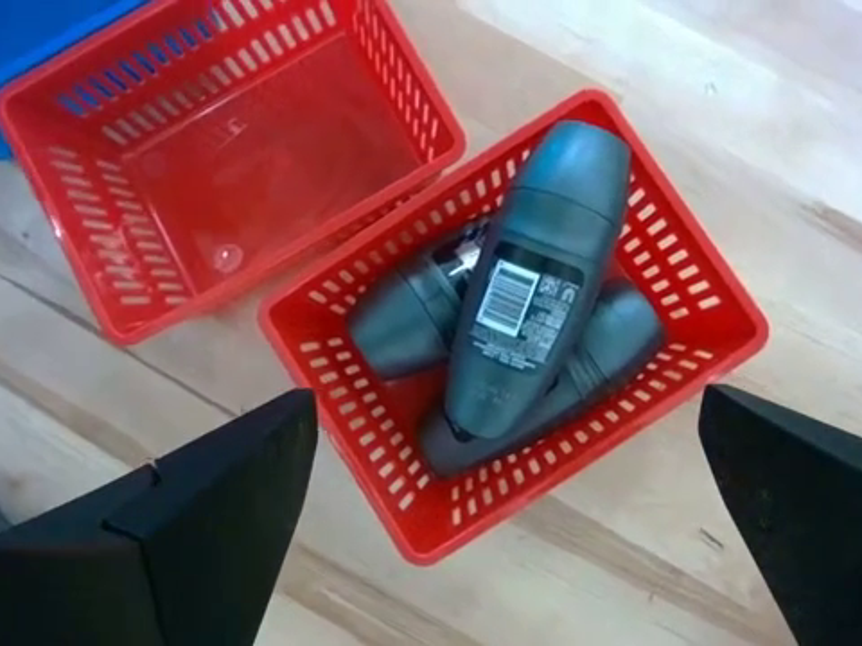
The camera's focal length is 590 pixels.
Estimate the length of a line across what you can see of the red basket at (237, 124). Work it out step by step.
Physical size ≈ 15.2 cm
Opposite edges: (53, 225), (405, 34)
Apparent size = √((405 - 53)² + (225 - 34)²) = 400 px
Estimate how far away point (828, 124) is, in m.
0.27
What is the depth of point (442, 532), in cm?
21.4
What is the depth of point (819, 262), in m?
0.27
